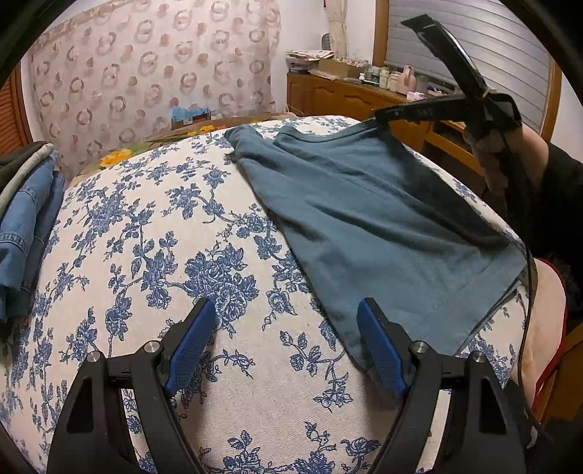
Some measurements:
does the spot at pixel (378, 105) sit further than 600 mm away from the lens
yes
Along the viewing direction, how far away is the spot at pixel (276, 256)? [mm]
160 mm, roughly.
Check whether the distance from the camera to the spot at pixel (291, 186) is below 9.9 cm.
no
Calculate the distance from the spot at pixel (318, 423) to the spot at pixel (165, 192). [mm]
The distance is about 243 mm.
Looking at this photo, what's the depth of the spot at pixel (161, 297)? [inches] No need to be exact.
The spot at pixel (161, 297) sits about 5 in away.
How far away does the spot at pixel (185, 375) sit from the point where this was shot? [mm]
Around 69 mm.
